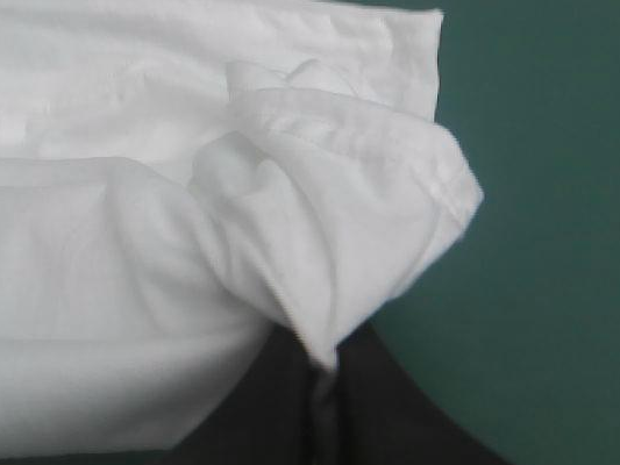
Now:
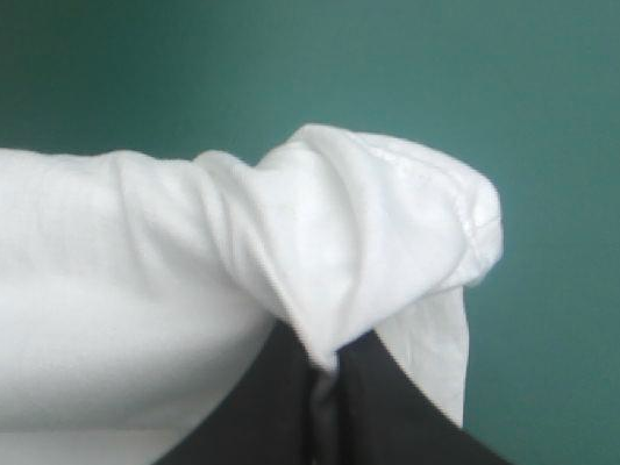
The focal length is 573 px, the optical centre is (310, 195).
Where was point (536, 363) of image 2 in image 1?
[489, 109]
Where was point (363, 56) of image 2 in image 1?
out of view
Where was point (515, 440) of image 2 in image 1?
[473, 153]
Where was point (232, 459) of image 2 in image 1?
on the gripper
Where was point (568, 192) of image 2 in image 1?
[515, 8]
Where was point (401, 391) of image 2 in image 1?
on the gripper
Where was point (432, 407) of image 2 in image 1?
on the gripper
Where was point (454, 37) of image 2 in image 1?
out of view
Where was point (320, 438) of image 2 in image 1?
on the gripper
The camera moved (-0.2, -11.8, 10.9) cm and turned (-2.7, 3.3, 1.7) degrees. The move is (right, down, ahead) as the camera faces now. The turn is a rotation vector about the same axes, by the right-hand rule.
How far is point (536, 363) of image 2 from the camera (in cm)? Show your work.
Match in image 1: (489, 109)
Lens distortion: small
Without the rotation = (489, 109) rotated by (2.7, -3.3, -1.7) degrees = (452, 78)
Shift in y = 78 - 363 = -285 px
Pixels from centre = 78 - 195 = -117 px
Depth = (focal length × move down - pixels from centre × move ahead) / shift = (573 × (-11.8) - (-117) × 10.9) / (-285) = (-6761.4 - (-1275.3)) / (-285) = -5486.1 / (-285) = 19.2 cm
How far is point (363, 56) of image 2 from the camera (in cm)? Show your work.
Match in image 1: out of view, so can't triangulate
Depth by eye ≈ 21.7 cm
